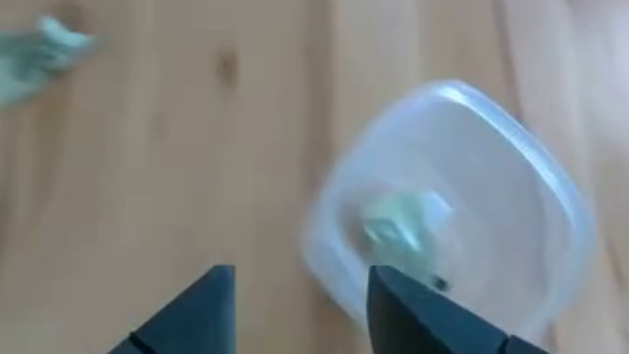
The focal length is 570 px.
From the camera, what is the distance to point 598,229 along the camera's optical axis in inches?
10.83

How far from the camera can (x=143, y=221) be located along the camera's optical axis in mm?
208

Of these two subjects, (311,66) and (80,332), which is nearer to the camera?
(80,332)

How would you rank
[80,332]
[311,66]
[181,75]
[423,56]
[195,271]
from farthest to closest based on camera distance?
[423,56] > [311,66] > [181,75] > [195,271] > [80,332]

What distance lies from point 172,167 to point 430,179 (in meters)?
0.111

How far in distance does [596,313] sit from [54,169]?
23.7cm

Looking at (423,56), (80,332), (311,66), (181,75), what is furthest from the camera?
(423,56)

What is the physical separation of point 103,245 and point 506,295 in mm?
167

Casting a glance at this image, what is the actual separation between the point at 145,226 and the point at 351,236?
0.261 feet

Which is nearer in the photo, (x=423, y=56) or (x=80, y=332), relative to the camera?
(x=80, y=332)

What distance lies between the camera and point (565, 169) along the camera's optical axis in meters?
0.282

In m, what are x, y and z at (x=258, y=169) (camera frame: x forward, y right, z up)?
(0.230, -0.024, 0.003)

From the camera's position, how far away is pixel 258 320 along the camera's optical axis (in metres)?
0.210

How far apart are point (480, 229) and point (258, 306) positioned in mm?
106

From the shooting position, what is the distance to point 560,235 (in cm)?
20.5

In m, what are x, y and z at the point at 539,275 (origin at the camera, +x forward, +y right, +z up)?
(0.256, 0.098, -0.043)

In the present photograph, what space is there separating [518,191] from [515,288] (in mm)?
46

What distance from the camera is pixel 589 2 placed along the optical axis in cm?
32.8

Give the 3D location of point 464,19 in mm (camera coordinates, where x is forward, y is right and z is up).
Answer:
(294, 74, 78)

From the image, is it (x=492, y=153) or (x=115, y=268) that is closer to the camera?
(x=115, y=268)

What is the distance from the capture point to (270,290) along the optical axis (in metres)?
0.215

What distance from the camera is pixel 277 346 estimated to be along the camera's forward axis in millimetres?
208

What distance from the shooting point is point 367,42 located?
0.270 m
